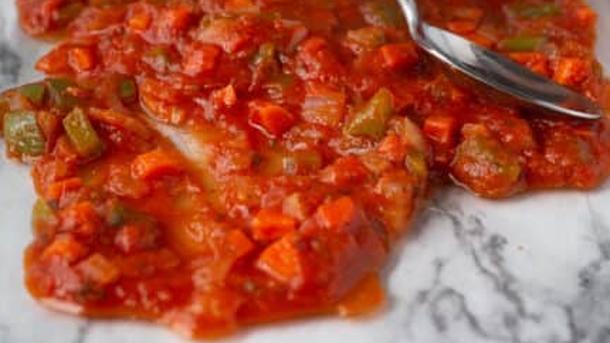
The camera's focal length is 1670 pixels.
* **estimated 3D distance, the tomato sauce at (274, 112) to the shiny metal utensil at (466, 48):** 57 millimeters.
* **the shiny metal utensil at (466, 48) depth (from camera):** 459 millimeters.
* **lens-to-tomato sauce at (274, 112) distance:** 446 millimeters.
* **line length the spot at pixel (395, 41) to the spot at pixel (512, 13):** 43 millimeters.
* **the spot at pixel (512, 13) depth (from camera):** 490 millimeters.
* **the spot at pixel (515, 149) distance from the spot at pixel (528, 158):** 4 millimeters.
